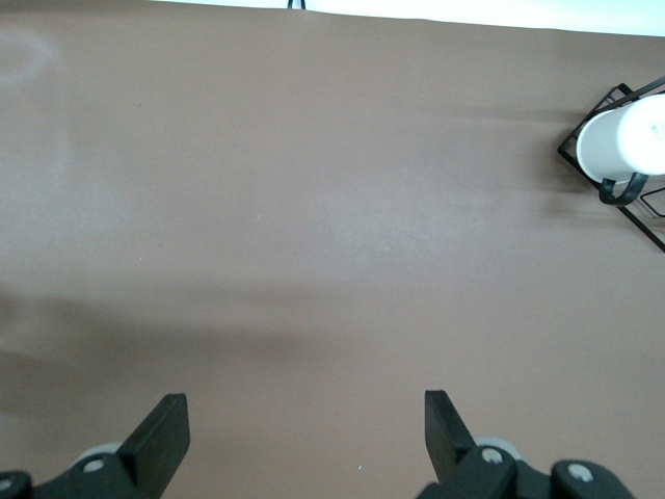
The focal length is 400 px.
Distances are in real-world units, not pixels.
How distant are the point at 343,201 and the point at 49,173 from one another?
437mm

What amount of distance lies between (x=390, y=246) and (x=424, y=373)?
7.59 inches

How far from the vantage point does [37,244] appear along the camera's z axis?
23.25 inches

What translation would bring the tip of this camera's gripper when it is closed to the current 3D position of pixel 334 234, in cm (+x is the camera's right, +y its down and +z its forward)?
(0.9, -8.4, 42.3)

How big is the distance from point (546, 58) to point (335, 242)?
406mm

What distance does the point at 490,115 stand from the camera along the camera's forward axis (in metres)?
0.58

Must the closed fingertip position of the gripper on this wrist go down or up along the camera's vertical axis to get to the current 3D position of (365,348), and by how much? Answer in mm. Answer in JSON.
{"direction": "down", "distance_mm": 83}

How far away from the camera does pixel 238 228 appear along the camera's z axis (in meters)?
0.59

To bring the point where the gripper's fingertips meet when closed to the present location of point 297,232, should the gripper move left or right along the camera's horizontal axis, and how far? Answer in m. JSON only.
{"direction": "left", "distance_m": 0.044}

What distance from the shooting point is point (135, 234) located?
589 mm

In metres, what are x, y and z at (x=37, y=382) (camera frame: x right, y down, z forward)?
(-0.443, 0.195, 0.593)

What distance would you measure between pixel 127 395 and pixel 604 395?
0.70m

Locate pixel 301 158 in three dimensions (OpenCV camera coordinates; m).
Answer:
(-0.048, -0.135, 0.585)

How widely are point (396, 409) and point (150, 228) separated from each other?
0.45 metres

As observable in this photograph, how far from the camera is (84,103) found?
1.925 feet

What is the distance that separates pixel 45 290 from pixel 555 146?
30.71 inches

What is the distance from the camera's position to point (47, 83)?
0.59 metres

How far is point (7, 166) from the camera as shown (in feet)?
1.93

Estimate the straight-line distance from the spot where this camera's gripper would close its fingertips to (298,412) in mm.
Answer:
465

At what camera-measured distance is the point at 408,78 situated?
0.58 metres

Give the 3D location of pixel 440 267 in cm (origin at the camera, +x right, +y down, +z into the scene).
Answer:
(15.3, 2.4, 58.6)

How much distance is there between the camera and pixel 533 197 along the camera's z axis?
582mm
